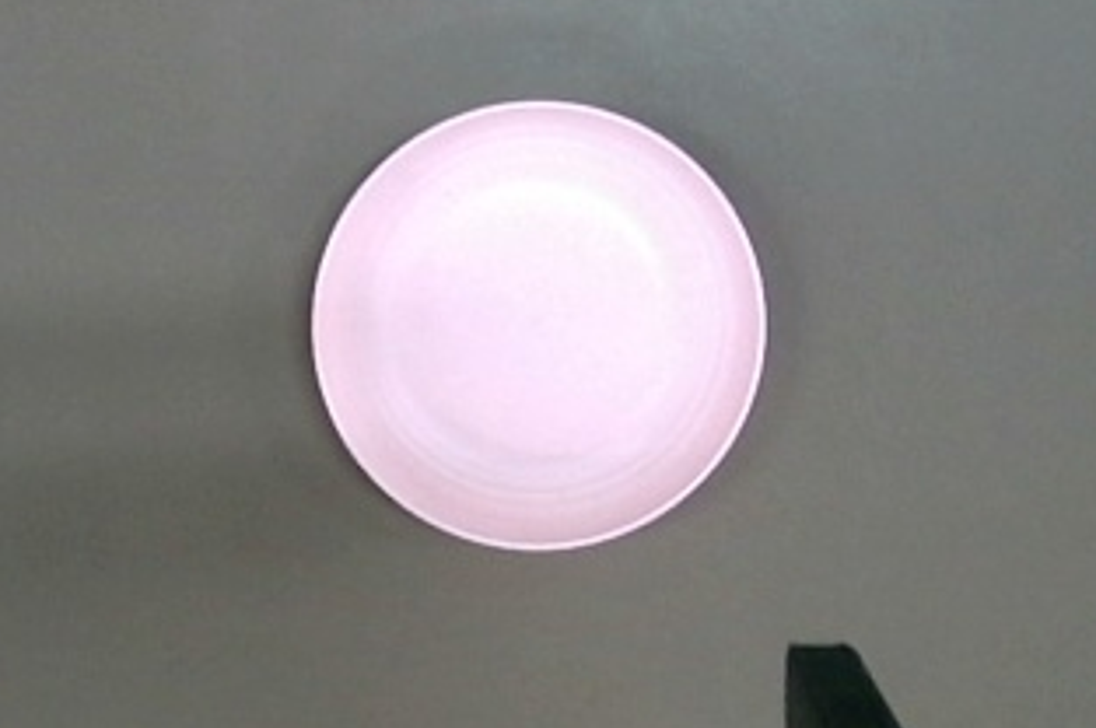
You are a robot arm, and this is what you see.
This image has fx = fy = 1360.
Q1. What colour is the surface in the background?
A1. The surface in the background is grey.

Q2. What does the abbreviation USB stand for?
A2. Universal Serial Bus

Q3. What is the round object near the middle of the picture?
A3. It is a plate.

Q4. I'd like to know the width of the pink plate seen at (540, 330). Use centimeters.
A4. About 19.5 cm

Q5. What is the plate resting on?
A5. The plate is on a plain, flat surface.

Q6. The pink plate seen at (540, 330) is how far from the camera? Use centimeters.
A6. About 60.2 cm

